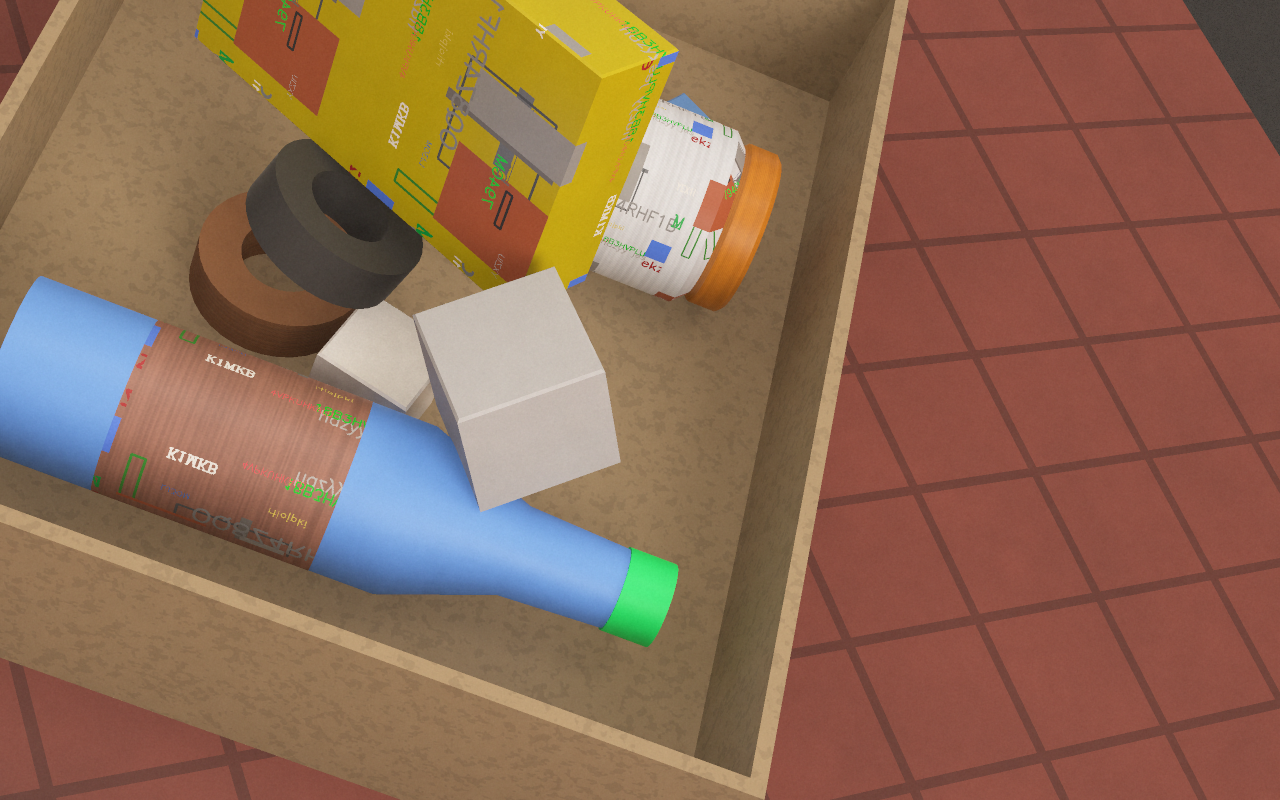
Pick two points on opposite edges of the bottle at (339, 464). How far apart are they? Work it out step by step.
Actual span: about 5.9 cm
Edge pixels: (301, 567), (364, 399)
Span in the image = sqrt((364 - 301)^2 + (567 - 399)^2) = 179 px
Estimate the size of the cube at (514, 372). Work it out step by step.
Actual span: about 6.8 cm
Edge pixels: (485, 290), (555, 485)
Span in the image = sqrt((555 - 485)^2 + (485 - 290)^2) = 207 px
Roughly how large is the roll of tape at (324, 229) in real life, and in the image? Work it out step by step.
Actual span: about 6.0 cm
Edge pixels: (261, 174), (392, 289)
Span in the image = sqrt((392 - 261)^2 + (289 - 174)^2) = 174 px
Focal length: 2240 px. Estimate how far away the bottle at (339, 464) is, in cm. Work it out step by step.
Depth = focal length * actual span / span in the image = 2240 * 5.9 / 179 = 73.8 cm
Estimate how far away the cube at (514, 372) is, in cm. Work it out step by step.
Depth = focal length * actual span / span in the image = 2240 * 6.8 / 207 = 73.6 cm
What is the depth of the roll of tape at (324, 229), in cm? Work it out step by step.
Depth = focal length * actual span / span in the image = 2240 * 6.0 / 174 = 77.2 cm
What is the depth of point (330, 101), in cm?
77.7
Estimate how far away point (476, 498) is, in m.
0.729
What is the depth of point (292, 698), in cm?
69.1
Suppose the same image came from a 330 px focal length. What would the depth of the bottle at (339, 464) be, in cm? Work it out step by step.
Depth = focal length * actual span / span in the image = 330 * 5.9 / 179 = 10.9 cm
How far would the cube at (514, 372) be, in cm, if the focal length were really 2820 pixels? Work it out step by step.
Depth = focal length * actual span / span in the image = 2820 * 6.8 / 207 = 92.6 cm
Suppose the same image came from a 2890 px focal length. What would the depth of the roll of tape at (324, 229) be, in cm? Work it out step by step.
Depth = focal length * actual span / span in the image = 2890 * 6.0 / 174 = 99.7 cm
